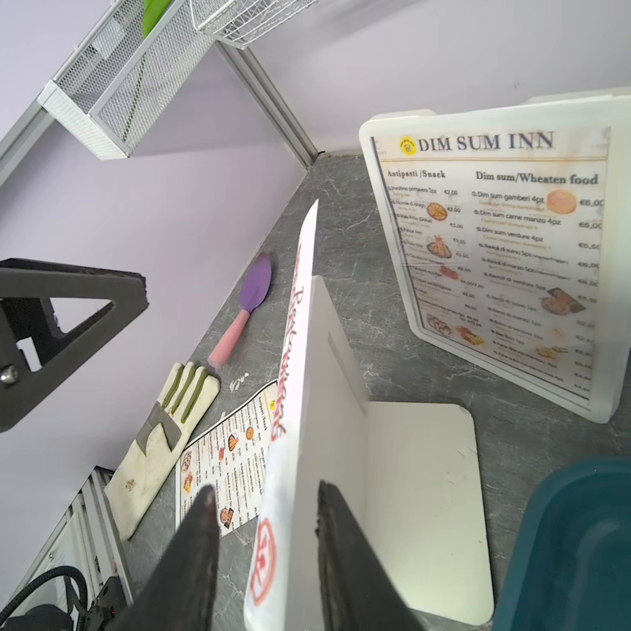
Operator: Given the wrist camera frame, should the end effector be moved up or down to point directly at the menu at pixel x=495, y=195?
Robot: up
Operator: Align with the menu at pixel x=495, y=195: left or right?
Robot: right
Operator: How much approach distance remains between the fingertips and the menu at pixel x=495, y=195 (meters)?
Robot: 0.157
